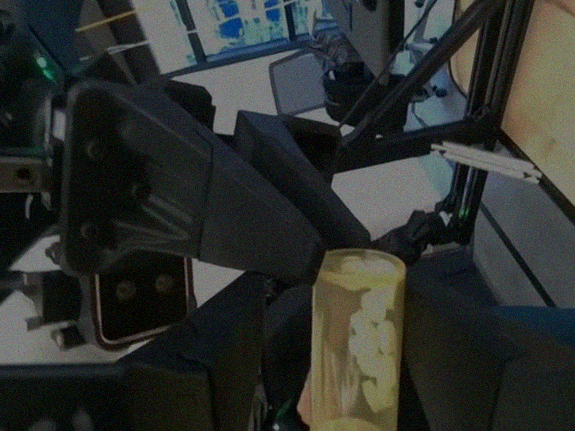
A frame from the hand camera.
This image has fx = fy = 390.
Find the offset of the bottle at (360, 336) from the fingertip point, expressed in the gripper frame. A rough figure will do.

0.00 m right; 0.00 m down; 0.02 m back

